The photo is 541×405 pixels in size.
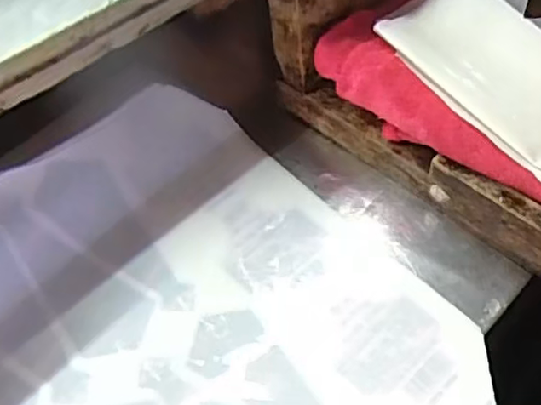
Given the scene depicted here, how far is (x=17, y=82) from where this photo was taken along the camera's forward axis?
290mm

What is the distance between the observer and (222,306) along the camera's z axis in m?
0.339

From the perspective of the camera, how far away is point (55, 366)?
1.071 feet

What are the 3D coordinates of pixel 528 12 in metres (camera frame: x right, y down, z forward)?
(0.121, -0.090, 0.286)

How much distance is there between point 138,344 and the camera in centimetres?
33.0

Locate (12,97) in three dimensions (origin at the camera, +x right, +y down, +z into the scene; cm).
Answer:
(-10.2, -4.2, 29.2)

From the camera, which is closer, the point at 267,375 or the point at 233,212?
the point at 267,375

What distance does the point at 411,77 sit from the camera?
13.22 inches

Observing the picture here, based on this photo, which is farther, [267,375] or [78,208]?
[78,208]

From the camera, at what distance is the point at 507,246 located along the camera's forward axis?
0.331 metres

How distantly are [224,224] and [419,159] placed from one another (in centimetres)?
11.4

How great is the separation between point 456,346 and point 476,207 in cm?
7.6

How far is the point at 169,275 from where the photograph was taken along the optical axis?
34.9cm

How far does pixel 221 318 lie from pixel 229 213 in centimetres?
6.3

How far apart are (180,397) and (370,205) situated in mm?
145

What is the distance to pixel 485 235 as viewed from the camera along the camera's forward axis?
340 mm

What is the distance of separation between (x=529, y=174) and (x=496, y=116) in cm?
4.0

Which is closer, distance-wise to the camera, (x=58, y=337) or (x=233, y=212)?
(x=58, y=337)

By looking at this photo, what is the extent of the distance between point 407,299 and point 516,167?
0.089 metres

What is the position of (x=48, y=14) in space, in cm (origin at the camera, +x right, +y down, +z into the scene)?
(-8.9, -7.8, 29.7)

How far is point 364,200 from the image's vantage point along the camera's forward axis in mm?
371
